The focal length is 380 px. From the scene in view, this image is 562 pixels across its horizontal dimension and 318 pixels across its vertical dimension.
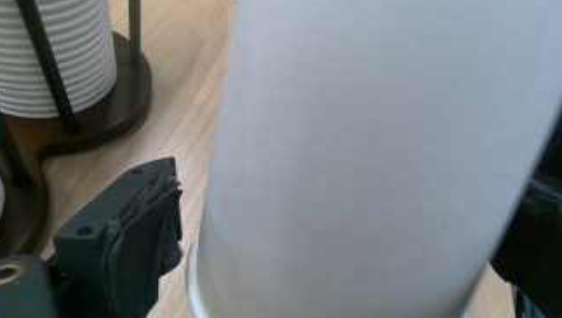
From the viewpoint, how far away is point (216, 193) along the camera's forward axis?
3.05 inches

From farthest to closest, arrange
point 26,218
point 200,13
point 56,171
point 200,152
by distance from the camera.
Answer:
point 200,13 → point 200,152 → point 56,171 → point 26,218

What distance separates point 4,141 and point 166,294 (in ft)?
0.311

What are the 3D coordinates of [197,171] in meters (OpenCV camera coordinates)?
(-0.049, 0.007, 0.223)

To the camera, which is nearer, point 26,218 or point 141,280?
point 141,280

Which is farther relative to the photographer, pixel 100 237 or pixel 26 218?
pixel 26 218

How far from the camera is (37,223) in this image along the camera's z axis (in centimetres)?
17.5

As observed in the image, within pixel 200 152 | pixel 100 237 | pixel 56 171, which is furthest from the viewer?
pixel 200 152

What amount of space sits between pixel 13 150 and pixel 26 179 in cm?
2.1

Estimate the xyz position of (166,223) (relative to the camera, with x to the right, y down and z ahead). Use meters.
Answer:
(-0.025, 0.014, 0.083)

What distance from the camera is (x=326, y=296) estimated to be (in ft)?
0.227

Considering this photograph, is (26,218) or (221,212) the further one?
(26,218)

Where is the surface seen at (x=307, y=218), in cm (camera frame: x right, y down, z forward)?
(0.5, 1.0, 6.4)

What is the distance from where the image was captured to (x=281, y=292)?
7.2 centimetres

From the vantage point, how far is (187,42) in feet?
0.962

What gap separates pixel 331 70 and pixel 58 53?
0.173 m

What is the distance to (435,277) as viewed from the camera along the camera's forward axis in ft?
0.222

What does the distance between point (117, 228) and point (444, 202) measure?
2.26 inches

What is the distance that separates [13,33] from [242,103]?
0.153 m

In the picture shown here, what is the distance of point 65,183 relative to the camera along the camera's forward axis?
0.652ft

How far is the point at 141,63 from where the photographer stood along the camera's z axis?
9.84 inches

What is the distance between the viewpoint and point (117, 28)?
285 millimetres
